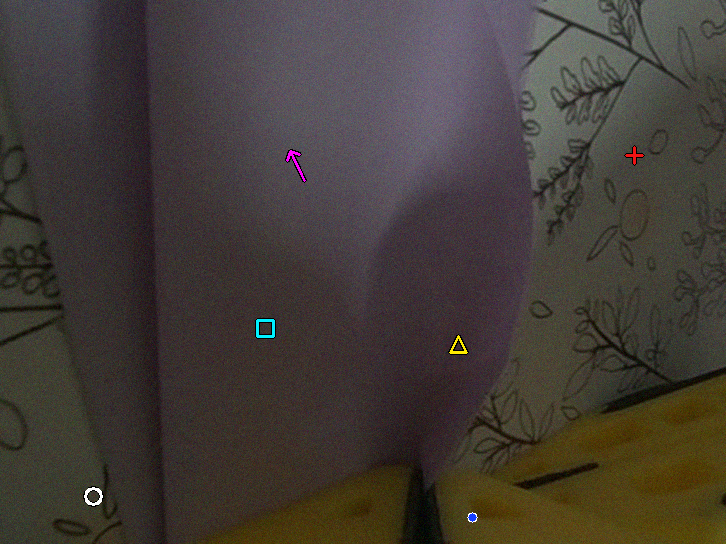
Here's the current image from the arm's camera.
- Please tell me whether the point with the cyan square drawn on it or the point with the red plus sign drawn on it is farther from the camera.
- My answer is the point with the red plus sign drawn on it.
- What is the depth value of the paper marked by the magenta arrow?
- 76 millimeters.
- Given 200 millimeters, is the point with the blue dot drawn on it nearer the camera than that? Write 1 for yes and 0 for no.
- 1
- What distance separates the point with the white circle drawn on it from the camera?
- Its depth is about 72 millimeters.
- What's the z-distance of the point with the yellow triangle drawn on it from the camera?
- It's roughly 100 millimeters from the lens.
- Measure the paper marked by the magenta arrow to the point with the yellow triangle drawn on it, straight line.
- I get 38 millimeters.
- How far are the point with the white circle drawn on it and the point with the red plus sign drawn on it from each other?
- roughly 95 millimeters
